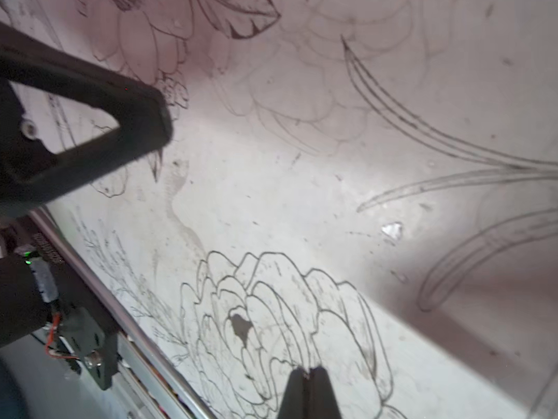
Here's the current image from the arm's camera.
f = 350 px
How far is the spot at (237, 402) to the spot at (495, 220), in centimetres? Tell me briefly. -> 15.9 cm or so.
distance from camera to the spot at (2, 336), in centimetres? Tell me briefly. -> 29.0 cm.
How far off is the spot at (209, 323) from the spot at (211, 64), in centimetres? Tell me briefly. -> Best guess: 12.0 cm.
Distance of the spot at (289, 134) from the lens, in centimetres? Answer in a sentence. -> I'd say 12.1 cm.
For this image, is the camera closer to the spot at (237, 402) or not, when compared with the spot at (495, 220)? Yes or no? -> no
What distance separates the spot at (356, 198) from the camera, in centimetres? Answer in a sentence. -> That's 11.0 cm.
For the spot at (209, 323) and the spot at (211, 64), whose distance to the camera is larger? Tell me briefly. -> Probably the spot at (209, 323).
